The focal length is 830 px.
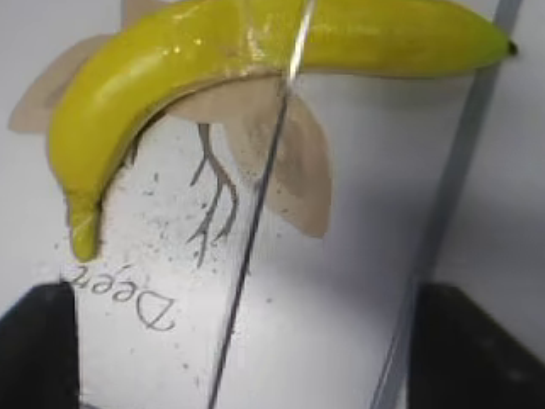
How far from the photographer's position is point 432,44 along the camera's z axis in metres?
0.291

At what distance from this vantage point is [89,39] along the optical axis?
0.328 meters

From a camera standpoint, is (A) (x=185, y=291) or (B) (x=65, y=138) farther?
(A) (x=185, y=291)

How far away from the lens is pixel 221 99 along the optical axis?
1.060ft

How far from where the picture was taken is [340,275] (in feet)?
1.047

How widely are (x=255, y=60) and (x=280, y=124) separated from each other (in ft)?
0.112

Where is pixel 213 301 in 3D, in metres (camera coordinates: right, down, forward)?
(-0.023, 0.036, 0.321)

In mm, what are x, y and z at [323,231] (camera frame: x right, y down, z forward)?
(19, 10, 320)

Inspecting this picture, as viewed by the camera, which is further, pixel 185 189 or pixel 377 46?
pixel 185 189

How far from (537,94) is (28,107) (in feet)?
0.652

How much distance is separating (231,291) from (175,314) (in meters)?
0.023

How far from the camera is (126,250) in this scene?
0.323 metres

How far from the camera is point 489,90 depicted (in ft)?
1.053

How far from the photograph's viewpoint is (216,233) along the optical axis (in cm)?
32.2

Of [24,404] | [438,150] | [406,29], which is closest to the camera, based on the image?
[24,404]

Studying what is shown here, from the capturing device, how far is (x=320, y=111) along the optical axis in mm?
321

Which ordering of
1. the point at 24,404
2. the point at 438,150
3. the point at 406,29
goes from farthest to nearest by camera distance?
the point at 438,150
the point at 406,29
the point at 24,404

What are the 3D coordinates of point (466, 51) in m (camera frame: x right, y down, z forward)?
(0.067, -0.053, 0.293)

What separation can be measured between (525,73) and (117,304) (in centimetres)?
17.9

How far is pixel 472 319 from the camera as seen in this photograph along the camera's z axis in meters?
0.108

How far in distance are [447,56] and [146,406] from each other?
0.557 feet

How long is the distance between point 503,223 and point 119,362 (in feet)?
0.506

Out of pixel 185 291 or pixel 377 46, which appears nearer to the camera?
pixel 377 46
